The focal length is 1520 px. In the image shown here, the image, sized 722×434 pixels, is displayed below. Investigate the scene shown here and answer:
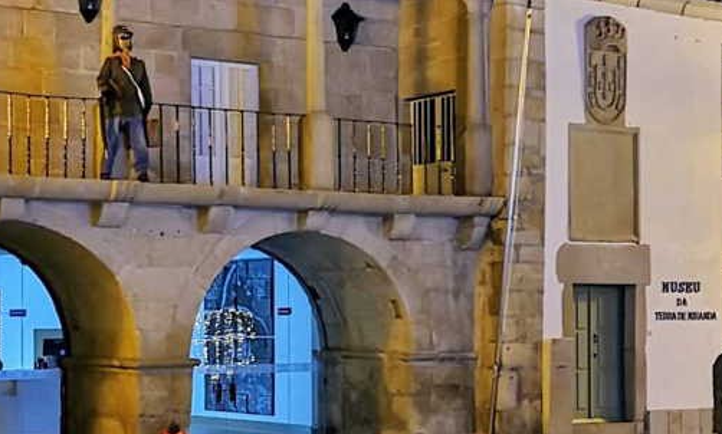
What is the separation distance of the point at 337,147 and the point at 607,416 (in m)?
4.86

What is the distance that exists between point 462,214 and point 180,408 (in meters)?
4.11

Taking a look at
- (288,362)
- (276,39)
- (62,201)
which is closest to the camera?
(62,201)

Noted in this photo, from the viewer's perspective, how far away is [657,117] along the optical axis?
64.3ft

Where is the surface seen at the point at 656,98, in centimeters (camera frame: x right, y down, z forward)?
(364, -146, 1960)

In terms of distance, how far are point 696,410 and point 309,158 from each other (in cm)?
673

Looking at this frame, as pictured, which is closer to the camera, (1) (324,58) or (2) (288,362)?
(1) (324,58)

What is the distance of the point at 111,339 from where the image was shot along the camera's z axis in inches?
604

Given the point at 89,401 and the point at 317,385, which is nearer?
the point at 89,401

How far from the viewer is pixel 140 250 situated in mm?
14979

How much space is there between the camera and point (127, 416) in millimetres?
15109

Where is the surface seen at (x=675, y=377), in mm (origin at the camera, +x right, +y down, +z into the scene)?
(3931, 2034, 19643)

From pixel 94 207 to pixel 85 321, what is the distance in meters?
1.83

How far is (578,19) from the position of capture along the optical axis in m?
18.8

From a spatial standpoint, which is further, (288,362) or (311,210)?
(288,362)

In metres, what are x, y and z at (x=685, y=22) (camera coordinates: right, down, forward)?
(4.04, -2.44, 19.95)

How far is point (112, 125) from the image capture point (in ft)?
47.8

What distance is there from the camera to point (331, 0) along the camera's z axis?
58.4 ft

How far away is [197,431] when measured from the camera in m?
21.5

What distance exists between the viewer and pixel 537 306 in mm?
17946

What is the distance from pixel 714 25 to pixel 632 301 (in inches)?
151

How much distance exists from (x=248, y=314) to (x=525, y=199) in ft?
17.2

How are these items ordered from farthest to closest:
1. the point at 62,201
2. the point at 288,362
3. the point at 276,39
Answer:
the point at 288,362, the point at 276,39, the point at 62,201
